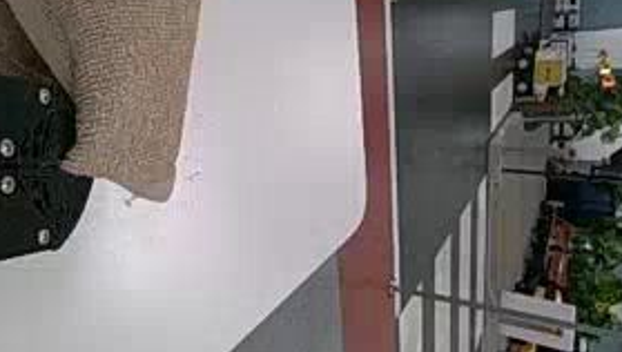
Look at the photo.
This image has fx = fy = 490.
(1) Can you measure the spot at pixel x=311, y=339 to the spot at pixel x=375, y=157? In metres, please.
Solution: 1.13
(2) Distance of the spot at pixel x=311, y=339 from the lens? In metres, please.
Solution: 2.34
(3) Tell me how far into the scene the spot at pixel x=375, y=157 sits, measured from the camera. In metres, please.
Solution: 2.93
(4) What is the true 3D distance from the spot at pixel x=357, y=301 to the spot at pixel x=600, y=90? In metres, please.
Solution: 7.20
